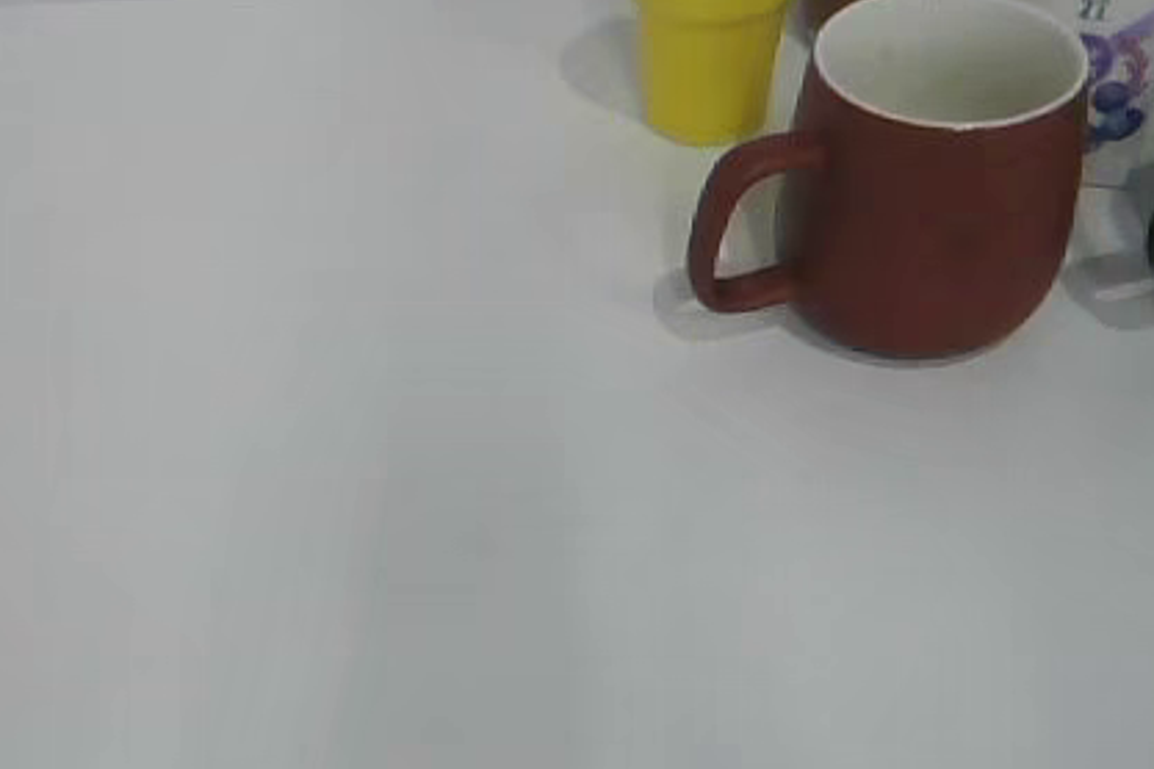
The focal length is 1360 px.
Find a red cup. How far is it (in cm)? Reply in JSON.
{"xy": [925, 175], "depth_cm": 37.4}
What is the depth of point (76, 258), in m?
0.483
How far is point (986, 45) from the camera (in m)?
0.418
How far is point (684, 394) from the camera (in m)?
0.421
